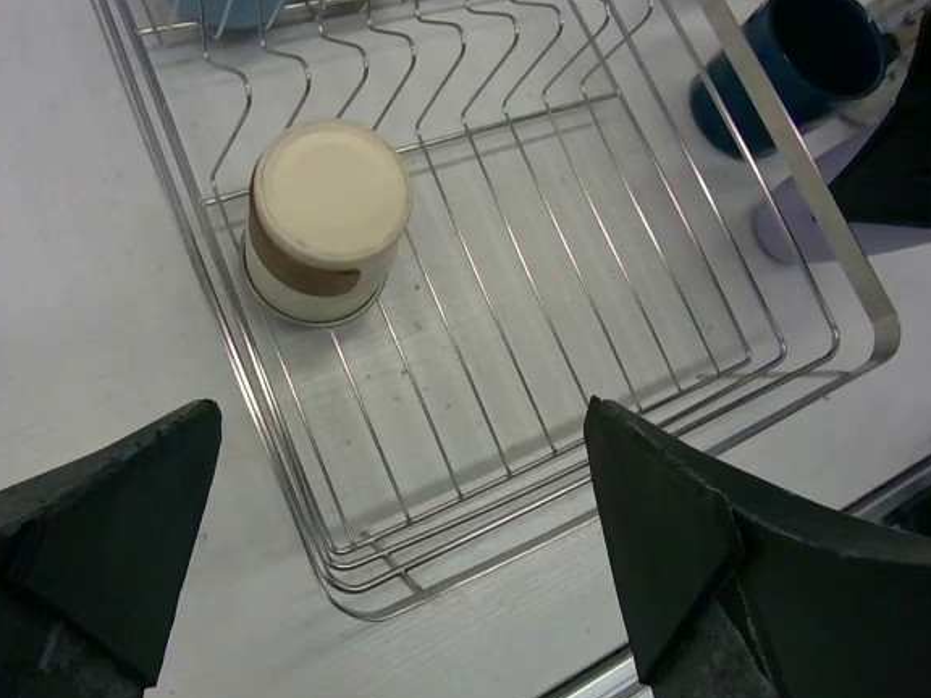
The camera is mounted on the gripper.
Operator: To get the dark blue mug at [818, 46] more centred, should the arm rotate the camera a bit right?
Robot: yes
Operator: From the camera's view, is it untrue that the dark blue mug is not to the right of the beige cup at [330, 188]?
Robot: yes
Operator: If the dark blue mug and the beige cup were slid sideways until both sat on one line of sight from the camera, which would be hidden behind the other, the beige cup or the dark blue mug?
Robot: the dark blue mug
Operator: If the dark blue mug were moved to exactly where the beige cup is, would it look bigger in the photo?
Robot: yes
